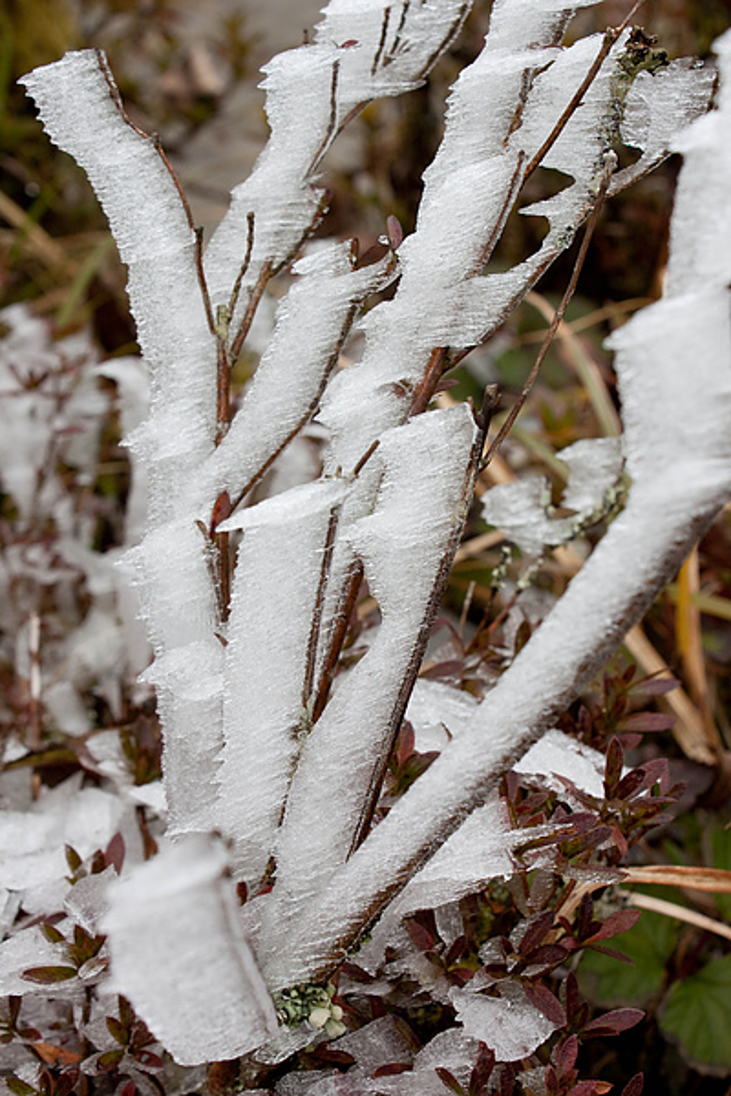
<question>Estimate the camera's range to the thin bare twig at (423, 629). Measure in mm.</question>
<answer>459 mm.</answer>
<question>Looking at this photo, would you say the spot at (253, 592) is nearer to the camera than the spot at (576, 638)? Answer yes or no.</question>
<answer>No.</answer>
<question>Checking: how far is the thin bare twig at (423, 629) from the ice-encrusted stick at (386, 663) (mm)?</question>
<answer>16 mm.</answer>
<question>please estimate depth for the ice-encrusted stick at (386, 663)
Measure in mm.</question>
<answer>462 mm.</answer>
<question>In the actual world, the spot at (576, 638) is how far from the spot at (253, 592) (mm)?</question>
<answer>115 mm.</answer>
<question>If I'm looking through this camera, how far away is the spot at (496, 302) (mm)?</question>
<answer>464 mm.</answer>
